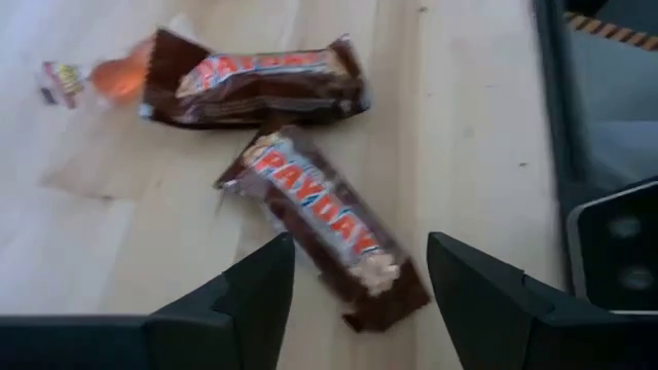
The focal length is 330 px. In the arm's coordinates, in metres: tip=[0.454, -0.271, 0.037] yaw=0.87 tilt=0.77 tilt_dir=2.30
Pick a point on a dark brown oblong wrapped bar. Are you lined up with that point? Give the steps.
Dark brown oblong wrapped bar: pixel (324, 222)
Spot straight below the gripper: (355, 254)
Gap right in the image ≈ -0.011 m
Gap up in the image ≈ 0.012 m
Image right, in the arm's axes = (cos(yaw), sin(yaw)) = (cos(0.87), sin(0.87)) = (0.645, 0.764)
Image up, in the arm's axes = (-sin(yaw), cos(yaw)) = (-0.764, 0.645)
Move = gap right × image right + gap up × image up = -0.011 × (0.645, 0.764) + 0.012 × (-0.764, 0.645) = (-0.016, -0.001) m
Target = tip + move = (0.454, -0.271) + (-0.016, -0.001) = (0.438, -0.272) m
Length of the move = √((-0.016)² + (-0.001)²) = 0.016 m
Lined up (within 0.02 m)? 0.016 < 0.02, so yes
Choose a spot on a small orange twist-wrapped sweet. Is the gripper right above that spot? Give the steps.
Small orange twist-wrapped sweet: pixel (113, 76)
Spot straight below the gripper: (355, 254)
Gap right in the image ≈ -0.107 m
Gap up in the image ≈ 0.081 m
Image right, in the arm's axes = (cos(yaw), sin(yaw)) = (cos(0.87), sin(0.87)) = (0.645, 0.764)
Image up, in the arm's axes = (-sin(yaw), cos(yaw)) = (-0.764, 0.645)
Move = gap right × image right + gap up × image up = -0.107 × (0.645, 0.764) + 0.081 × (-0.764, 0.645) = (-0.131, -0.030) m
Target = tip + move = (0.454, -0.271) + (-0.131, -0.030) = (0.323, -0.301) m
Length of the move = √((-0.131)² + (-0.030)²) = 0.134 m
Lined up (within 0.02 m)? 0.134 ≥ 0.02, so no
